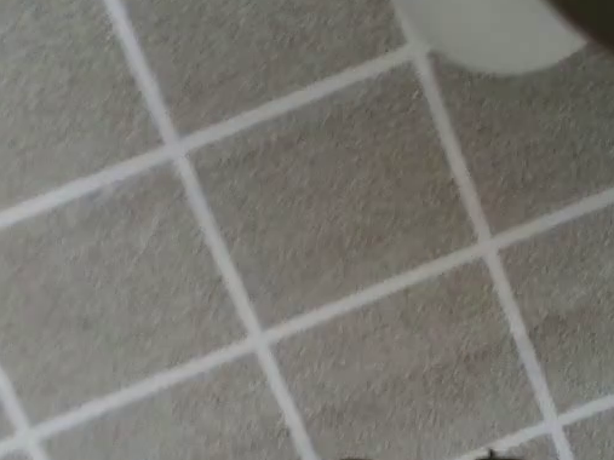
Quick one: depth of the spot at 178,137?
=> 20.4 centimeters.
Quick one: depth of the spot at 200,185?
=> 20.6 centimeters.
Quick one: depth of the spot at 246,292?
=> 21.0 centimeters.
Quick one: depth of the spot at 596,202?
=> 20.8 centimeters.
Quick one: depth of the spot at 38,141?
=> 20.4 centimeters.
Quick one: depth of the spot at 267,201?
=> 20.7 centimeters.
Find the depth of the spot at 120,228.
=> 20.7 centimeters.
